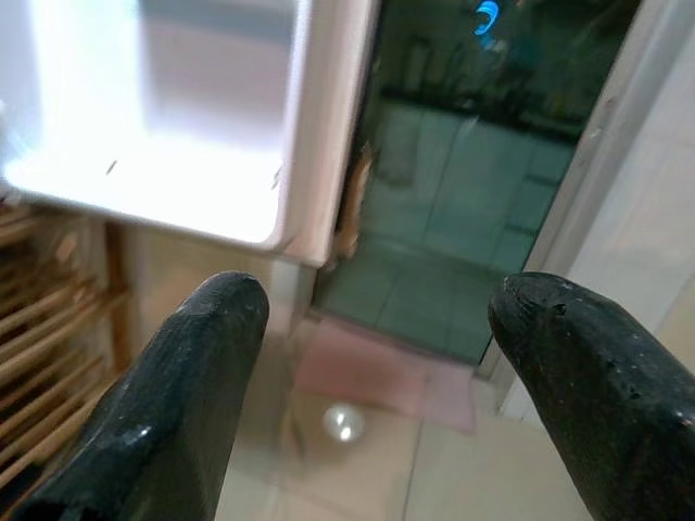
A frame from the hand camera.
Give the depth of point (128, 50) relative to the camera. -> 0.419 metres
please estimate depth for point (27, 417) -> 0.725 metres
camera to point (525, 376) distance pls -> 0.088 metres
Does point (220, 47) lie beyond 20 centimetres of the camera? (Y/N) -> Y
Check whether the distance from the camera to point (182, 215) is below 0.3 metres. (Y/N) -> N
